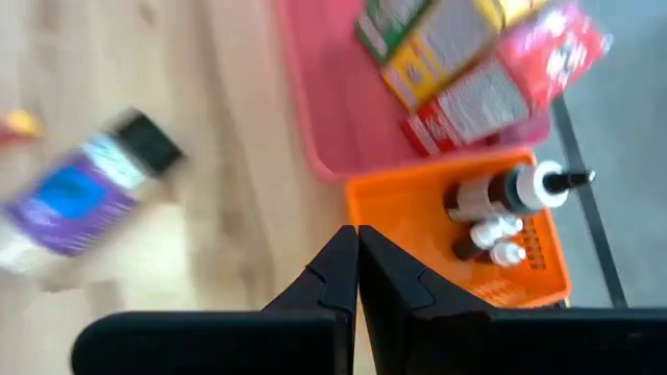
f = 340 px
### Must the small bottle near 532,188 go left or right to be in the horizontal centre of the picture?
left

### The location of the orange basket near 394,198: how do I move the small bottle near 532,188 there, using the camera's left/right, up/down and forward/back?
left: 7 centimeters, down: 1 centimeter and forward: 8 centimeters

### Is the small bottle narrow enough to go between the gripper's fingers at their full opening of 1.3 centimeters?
nope

